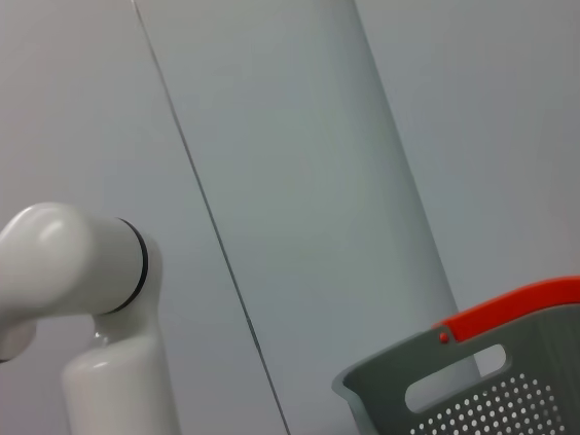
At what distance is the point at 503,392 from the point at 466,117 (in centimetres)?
30.8

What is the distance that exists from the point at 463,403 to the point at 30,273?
1.288ft

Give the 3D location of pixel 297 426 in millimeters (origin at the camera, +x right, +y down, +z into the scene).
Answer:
(11, 284, 845)

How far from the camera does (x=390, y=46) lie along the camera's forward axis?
78.7cm

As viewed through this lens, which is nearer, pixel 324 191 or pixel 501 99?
pixel 501 99

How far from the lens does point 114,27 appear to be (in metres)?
0.769

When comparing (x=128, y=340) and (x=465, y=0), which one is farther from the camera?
(x=465, y=0)

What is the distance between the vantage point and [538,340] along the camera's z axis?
582 millimetres

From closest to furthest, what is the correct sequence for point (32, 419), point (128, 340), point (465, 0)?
point (128, 340) → point (465, 0) → point (32, 419)

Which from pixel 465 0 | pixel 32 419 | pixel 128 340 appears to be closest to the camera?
pixel 128 340

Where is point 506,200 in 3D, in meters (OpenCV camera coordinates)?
(0.243, -0.020, 0.696)

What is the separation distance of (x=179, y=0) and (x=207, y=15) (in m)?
0.037

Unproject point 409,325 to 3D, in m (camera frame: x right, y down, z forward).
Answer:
(0.171, 0.154, 0.883)

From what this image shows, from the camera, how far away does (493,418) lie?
56.6 cm

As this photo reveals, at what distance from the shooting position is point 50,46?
0.755 meters

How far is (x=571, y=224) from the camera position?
0.612m

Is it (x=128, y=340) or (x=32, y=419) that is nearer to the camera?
(x=128, y=340)

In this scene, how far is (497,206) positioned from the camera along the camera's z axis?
0.716m

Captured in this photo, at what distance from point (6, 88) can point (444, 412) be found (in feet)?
1.976

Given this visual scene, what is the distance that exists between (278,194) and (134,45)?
256 mm

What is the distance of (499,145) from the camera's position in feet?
2.213

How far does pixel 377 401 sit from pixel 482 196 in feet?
1.029

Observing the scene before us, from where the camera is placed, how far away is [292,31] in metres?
0.819
